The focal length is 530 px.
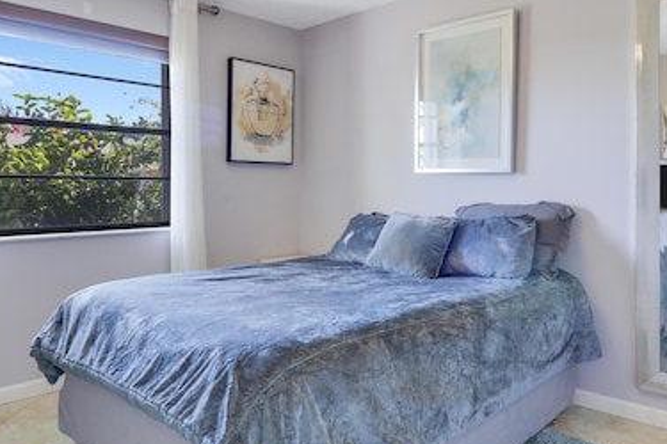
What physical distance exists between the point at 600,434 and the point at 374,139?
2.28 m

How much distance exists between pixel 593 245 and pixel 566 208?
0.24 m

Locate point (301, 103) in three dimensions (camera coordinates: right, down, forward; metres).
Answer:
(-0.27, -0.99, 4.41)

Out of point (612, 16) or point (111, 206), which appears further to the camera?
point (111, 206)

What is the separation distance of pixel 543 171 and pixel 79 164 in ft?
9.14

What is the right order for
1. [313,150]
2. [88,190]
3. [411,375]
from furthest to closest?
1. [313,150]
2. [88,190]
3. [411,375]

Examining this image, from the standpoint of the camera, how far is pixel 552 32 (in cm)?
297

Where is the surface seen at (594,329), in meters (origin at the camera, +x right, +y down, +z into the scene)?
(1.37, 0.56, 2.87)

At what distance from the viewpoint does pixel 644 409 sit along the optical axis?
2.77 metres

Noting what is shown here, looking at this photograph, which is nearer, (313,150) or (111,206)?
(111,206)

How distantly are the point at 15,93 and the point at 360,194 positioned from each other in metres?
2.33

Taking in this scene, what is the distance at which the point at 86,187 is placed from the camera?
3326 mm

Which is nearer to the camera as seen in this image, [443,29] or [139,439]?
[139,439]

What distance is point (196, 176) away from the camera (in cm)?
359

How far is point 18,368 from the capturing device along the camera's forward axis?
305 cm

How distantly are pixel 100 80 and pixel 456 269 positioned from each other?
2.48 m

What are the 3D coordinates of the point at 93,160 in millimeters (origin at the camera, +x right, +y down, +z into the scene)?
(-1522, -393, 3343)

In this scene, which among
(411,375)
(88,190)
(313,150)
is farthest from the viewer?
(313,150)

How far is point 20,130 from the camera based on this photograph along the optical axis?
3.04 meters

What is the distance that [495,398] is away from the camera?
7.04ft

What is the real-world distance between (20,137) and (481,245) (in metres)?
2.67

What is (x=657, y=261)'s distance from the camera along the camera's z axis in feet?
8.87

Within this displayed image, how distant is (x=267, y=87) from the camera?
13.5ft
